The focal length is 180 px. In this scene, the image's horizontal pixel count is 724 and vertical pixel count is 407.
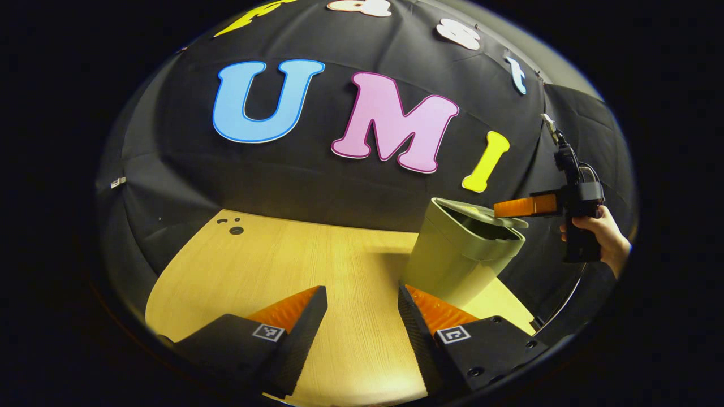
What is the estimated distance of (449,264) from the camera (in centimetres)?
29.6

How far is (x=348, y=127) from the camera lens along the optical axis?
1.529ft

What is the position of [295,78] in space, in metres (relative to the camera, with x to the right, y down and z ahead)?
(-0.179, -0.402, 0.343)

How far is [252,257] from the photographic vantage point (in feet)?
1.38

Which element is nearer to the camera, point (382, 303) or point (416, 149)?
point (382, 303)

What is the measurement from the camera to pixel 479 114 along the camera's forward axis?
1.528 feet

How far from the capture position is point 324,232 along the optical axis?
63.7 cm

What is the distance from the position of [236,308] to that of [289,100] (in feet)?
1.94

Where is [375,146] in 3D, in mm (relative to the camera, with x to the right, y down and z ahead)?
(41, -213, 509)

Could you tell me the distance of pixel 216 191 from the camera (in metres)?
0.52

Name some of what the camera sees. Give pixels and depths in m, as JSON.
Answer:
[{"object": "bin", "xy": [461, 257], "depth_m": 0.274}, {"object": "wooden worktop", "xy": [316, 265], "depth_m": 0.463}]

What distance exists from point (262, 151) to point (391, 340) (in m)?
0.65

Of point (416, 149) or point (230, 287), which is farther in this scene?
point (416, 149)

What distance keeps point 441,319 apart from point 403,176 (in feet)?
1.78

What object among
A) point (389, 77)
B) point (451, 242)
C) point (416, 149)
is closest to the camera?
point (451, 242)

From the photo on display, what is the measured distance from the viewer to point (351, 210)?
0.64 meters

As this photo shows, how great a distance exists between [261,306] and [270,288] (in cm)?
6.2

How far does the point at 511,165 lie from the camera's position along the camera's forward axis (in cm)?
59.1
